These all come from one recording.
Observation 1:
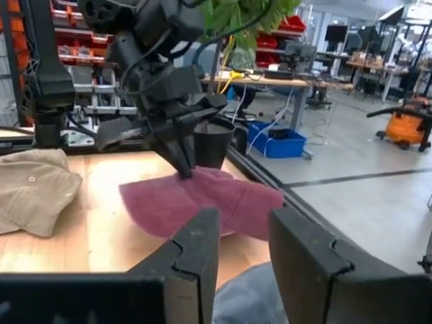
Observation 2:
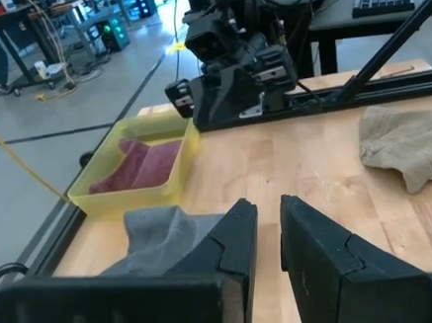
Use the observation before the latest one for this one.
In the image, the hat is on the left.
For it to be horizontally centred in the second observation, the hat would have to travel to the left.
